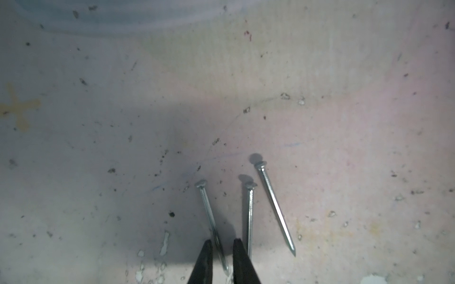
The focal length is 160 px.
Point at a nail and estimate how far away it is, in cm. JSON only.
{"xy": [259, 166], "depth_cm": 8.6}
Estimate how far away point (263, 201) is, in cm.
9.2
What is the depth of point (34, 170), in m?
0.089
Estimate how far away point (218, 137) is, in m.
0.086
